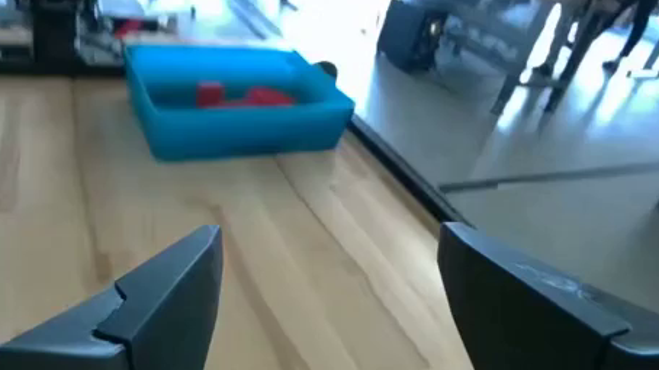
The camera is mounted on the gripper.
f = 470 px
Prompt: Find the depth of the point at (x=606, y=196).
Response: around 2.63 meters

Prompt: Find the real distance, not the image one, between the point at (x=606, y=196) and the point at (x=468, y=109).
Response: around 0.99 meters

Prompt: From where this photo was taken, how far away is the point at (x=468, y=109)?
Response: around 3.23 meters

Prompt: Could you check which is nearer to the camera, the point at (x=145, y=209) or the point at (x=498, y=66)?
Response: the point at (x=145, y=209)

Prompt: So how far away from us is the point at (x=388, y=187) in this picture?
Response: around 0.57 meters

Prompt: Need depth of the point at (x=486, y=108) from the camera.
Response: around 3.32 meters

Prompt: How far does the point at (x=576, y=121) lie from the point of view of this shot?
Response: around 3.55 meters

